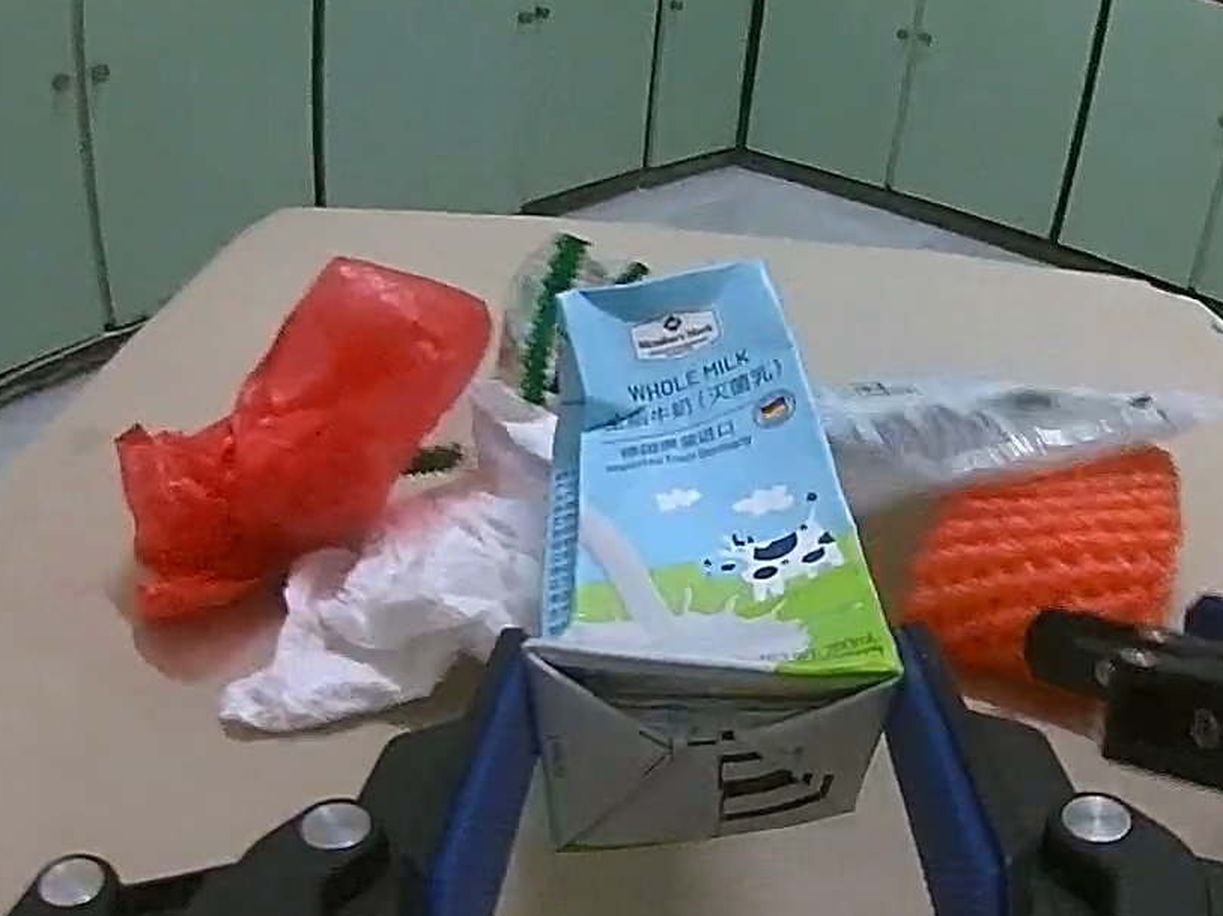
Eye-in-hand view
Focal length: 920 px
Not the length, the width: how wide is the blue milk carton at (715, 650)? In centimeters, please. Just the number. 4.7
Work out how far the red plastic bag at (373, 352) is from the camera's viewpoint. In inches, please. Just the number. 8.1
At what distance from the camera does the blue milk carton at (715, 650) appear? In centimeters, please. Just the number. 11.4
